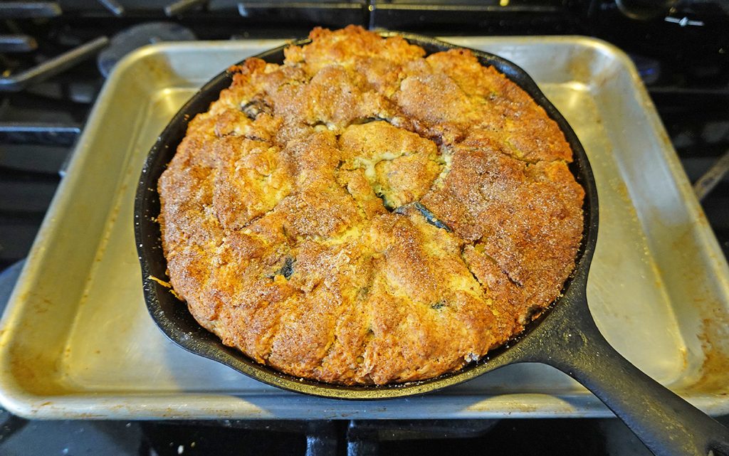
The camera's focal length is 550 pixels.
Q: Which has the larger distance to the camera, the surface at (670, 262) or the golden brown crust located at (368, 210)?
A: Looks like the surface at (670, 262).
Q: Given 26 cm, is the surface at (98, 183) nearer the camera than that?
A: Nope.
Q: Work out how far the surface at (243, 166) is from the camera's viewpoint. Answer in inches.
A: Roughly 13.6 in from the viewpoint.
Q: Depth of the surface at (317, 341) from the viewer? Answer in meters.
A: About 0.292 m from the camera.
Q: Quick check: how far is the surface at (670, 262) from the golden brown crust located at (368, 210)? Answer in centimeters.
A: The distance is about 23.5 cm.
